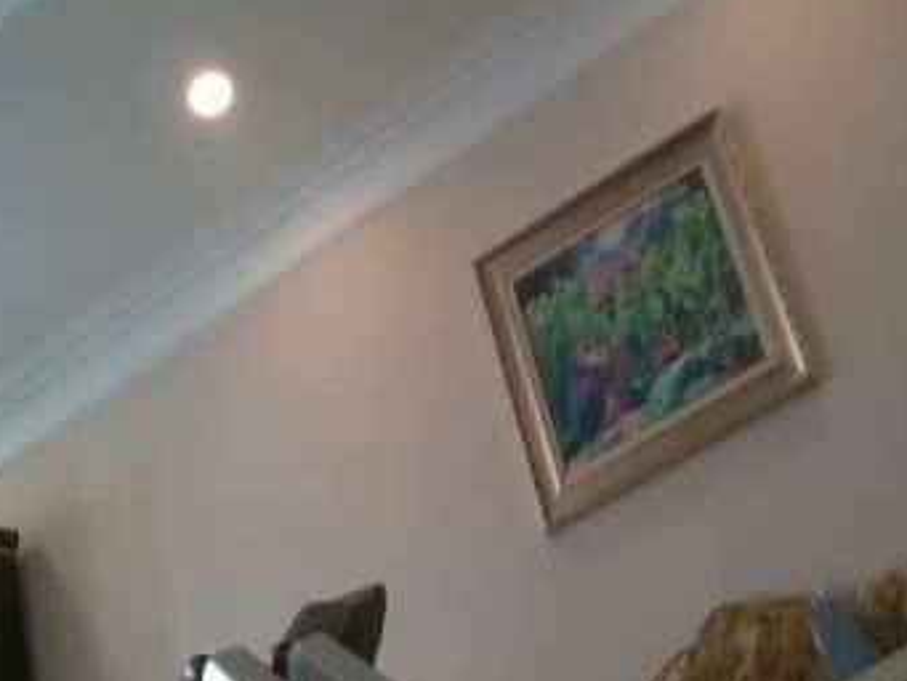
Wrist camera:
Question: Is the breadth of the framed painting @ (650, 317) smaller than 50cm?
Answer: no

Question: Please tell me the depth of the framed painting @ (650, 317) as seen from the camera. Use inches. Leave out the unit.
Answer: 95.9

